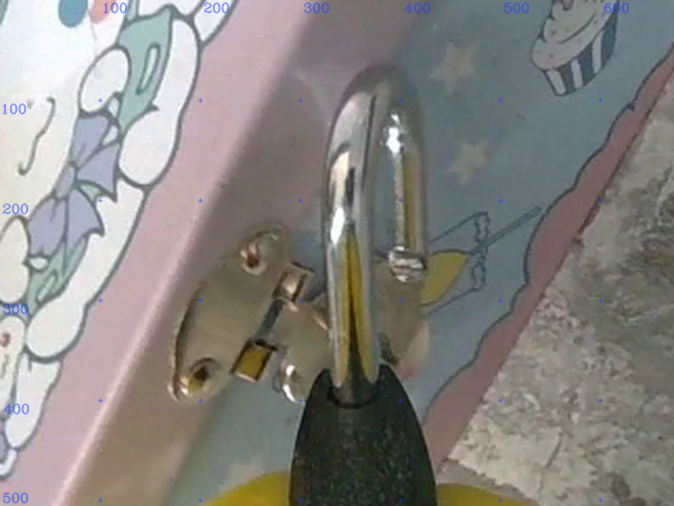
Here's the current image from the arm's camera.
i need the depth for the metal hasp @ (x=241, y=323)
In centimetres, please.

9.2 centimeters

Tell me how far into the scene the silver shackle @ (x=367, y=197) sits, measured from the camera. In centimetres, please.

8.3 centimeters

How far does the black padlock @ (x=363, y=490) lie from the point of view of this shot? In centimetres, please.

7.5 centimeters

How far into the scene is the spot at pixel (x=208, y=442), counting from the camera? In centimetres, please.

9.9 centimeters

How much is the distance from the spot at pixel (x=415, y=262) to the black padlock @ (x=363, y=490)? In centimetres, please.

3.1 centimeters

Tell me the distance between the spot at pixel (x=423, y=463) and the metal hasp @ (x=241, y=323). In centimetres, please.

2.6 centimeters

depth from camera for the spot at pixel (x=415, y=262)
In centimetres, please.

9.8 centimeters

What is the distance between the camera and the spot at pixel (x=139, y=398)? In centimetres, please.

8.8 centimeters

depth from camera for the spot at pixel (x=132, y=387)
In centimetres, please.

8.7 centimeters

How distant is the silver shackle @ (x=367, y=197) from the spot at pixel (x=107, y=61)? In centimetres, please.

3.9 centimeters

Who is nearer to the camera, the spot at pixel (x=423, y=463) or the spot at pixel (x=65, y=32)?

the spot at pixel (x=423, y=463)

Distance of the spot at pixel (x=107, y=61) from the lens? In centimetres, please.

9.9 centimeters

